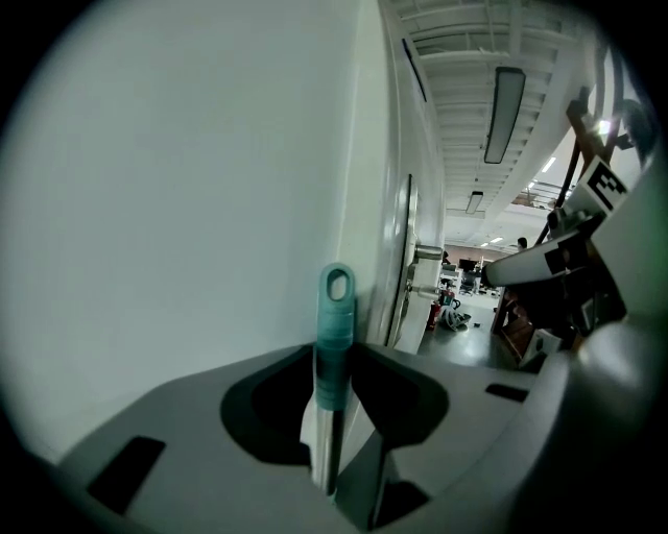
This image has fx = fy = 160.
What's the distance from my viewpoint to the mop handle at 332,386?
9.5 cm

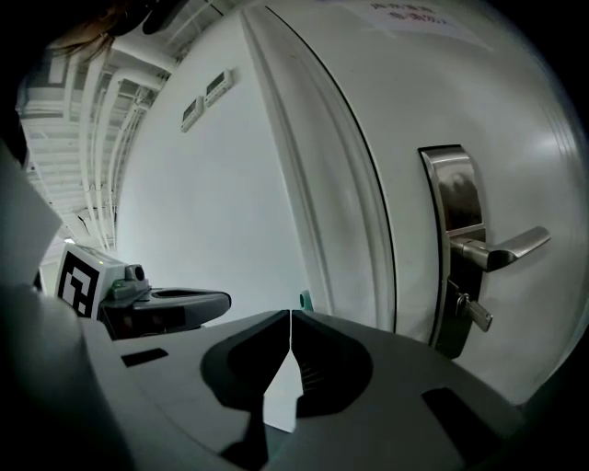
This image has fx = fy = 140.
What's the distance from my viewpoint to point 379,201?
15.3 cm

